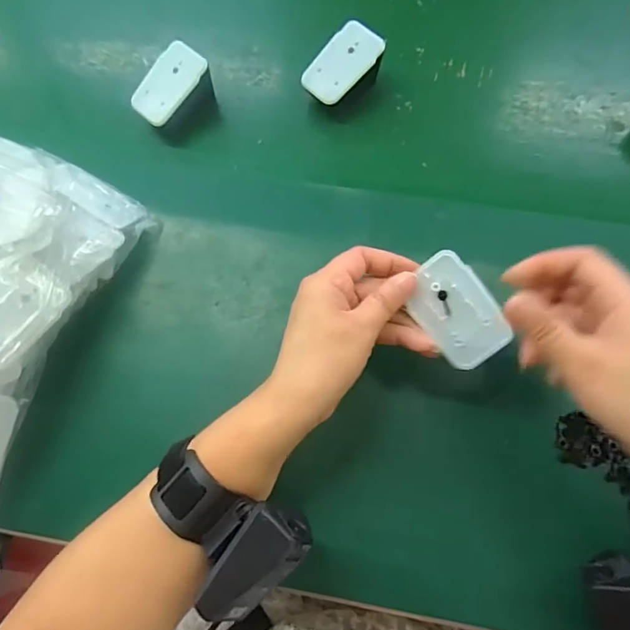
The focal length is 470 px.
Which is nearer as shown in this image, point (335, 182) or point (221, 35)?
point (335, 182)

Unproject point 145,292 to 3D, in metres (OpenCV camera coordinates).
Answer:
(-0.129, -0.017, 0.357)

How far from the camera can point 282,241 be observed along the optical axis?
373mm

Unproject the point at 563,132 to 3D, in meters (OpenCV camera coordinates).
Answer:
(0.212, -0.156, 0.400)

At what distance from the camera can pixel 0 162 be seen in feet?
0.986

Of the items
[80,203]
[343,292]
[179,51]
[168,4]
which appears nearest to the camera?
[343,292]

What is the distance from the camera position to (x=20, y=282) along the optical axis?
0.298 meters

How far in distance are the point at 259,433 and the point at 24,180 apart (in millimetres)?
222

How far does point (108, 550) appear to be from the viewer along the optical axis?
25.5 cm

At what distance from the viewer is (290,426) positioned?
25.8cm

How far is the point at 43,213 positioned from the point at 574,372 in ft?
1.048

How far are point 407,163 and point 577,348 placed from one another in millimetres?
221

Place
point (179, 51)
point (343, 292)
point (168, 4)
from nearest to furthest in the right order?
point (343, 292) < point (179, 51) < point (168, 4)

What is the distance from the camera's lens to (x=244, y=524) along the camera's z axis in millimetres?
249

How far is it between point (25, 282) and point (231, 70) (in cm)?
26.3

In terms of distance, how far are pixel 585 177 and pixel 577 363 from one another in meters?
0.235

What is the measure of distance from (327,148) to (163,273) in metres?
0.171

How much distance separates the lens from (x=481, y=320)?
0.292 m

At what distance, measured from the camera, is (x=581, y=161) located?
397mm

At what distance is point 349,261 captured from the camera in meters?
0.288

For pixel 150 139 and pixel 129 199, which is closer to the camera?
pixel 129 199

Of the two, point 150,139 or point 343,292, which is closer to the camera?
point 343,292

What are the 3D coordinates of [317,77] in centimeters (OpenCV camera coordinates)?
(0.2, -20.0, 39.5)
